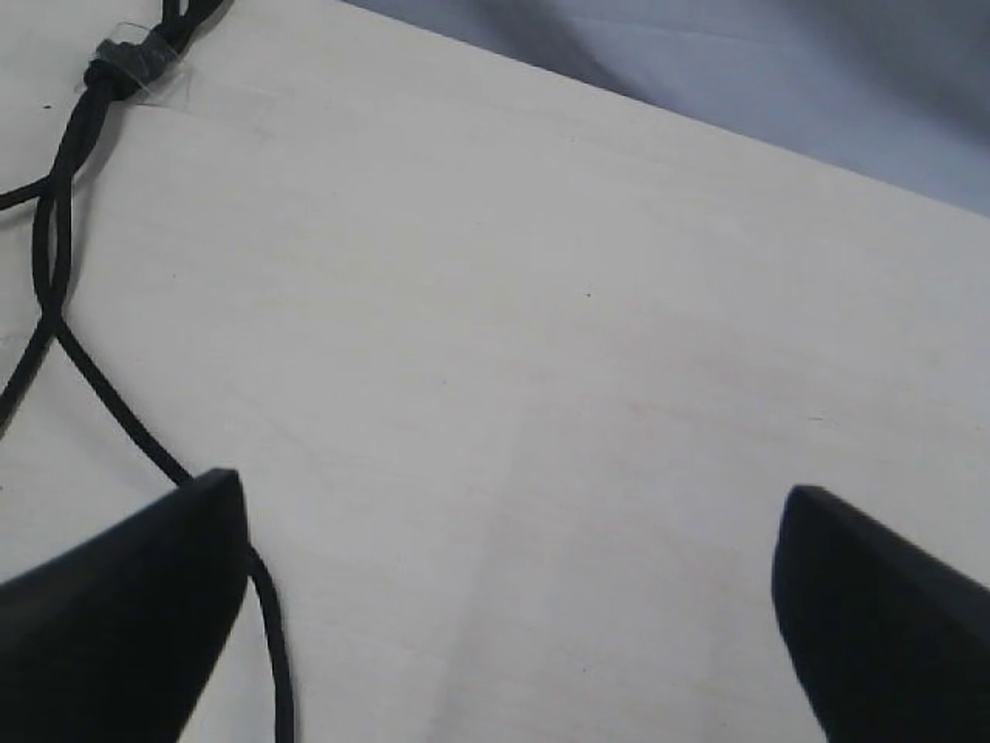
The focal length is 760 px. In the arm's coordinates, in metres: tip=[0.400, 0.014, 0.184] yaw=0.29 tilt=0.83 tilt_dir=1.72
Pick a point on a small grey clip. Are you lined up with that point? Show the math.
Small grey clip: pixel (133, 58)
Going straight down, the gripper lands at: (407, 658)
Gap right in the image ≈ -0.158 m
Gap up in the image ≈ 0.287 m
Image right, in the arm's axes = (cos(yaw), sin(yaw)) = (cos(0.29), sin(0.29)) = (0.958, 0.286)
Image up, in the arm's axes = (-sin(yaw), cos(yaw)) = (-0.286, 0.958)
Move = gap right * image right + gap up * image up = -0.158 * (0.958, 0.286) + 0.287 * (-0.286, 0.958) = (-0.233, 0.230) m
Goal = tip + move = (0.400, 0.014) + (-0.233, 0.230) = (0.167, 0.244) m
Length of the move = sqrt((-0.233)^2 + 0.230^2) = 0.327 m
Lined up (within 0.02 m)? 0.327 >= 0.02, so no
